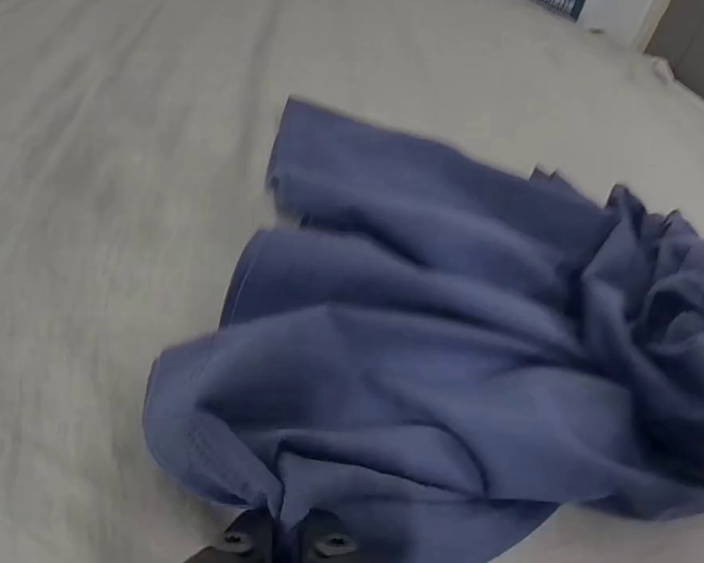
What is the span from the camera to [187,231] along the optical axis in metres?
0.213

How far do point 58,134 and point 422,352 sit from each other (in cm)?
24.9

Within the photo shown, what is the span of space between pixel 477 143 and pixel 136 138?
0.251 m

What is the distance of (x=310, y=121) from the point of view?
291 mm

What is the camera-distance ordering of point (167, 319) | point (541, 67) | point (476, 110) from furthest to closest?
point (541, 67), point (476, 110), point (167, 319)

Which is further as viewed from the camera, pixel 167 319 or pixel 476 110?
pixel 476 110

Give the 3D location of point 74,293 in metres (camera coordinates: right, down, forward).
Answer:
(-0.123, 0.003, 0.174)

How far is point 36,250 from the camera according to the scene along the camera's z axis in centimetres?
18.2

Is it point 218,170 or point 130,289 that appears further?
point 218,170

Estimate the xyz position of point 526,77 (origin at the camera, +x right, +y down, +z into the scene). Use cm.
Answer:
(21.3, -24.5, 48.8)

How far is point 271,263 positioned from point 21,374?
0.116 meters

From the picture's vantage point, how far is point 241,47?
34.8cm

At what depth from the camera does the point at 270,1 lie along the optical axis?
448 millimetres

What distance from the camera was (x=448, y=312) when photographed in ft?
0.649

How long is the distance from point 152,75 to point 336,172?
170mm

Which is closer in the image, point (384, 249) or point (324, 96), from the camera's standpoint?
point (384, 249)

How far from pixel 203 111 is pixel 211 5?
0.736 ft

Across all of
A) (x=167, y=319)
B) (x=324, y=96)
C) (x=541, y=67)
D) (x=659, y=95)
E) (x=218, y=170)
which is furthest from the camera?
(x=659, y=95)

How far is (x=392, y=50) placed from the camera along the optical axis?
16.65 inches

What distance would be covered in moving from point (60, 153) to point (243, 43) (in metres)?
0.201

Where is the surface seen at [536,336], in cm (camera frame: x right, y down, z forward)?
(8.8, 2.5, 20.4)

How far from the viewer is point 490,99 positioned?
0.409 metres

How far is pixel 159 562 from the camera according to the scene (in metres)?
0.122
